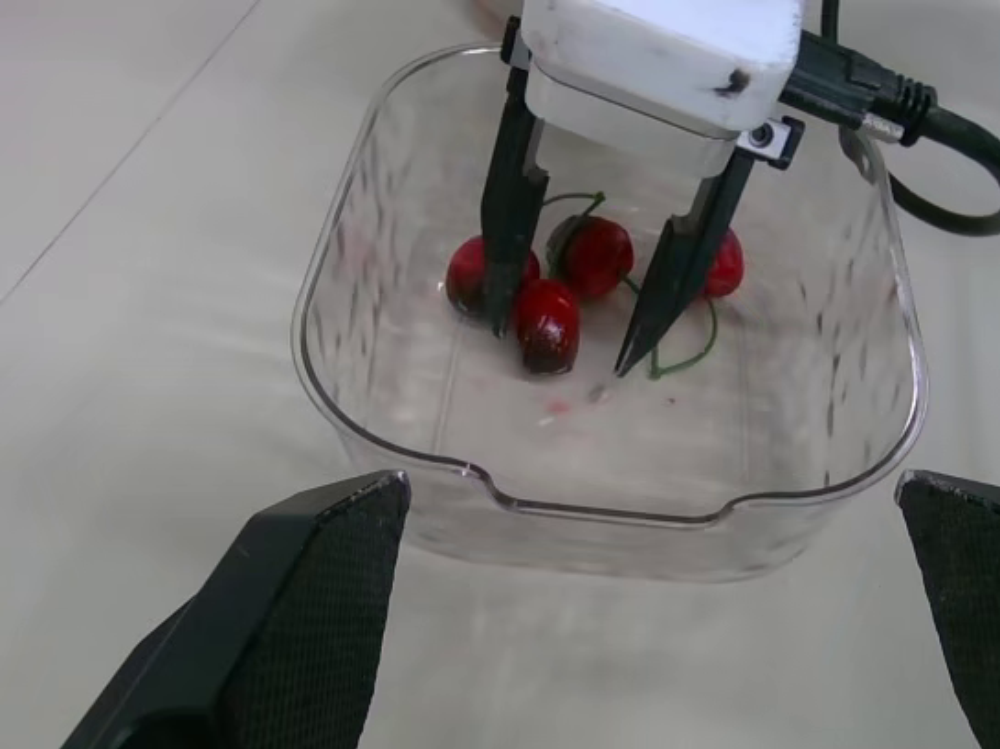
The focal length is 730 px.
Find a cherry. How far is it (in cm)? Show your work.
Pixel: (544, 307)
Edge pixels: (546, 279), (546, 373)
Size in the image = 373 - 279 = 94 px
Physical size ≈ 3.1 cm
Depth = focal length * physical size / size in the image = 730 * 3.1 / 94 = 24.1 cm
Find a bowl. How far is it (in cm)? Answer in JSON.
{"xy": [703, 472], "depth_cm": 24.1}
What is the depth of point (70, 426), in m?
0.23
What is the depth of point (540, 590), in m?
0.22
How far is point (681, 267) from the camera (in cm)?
20.5
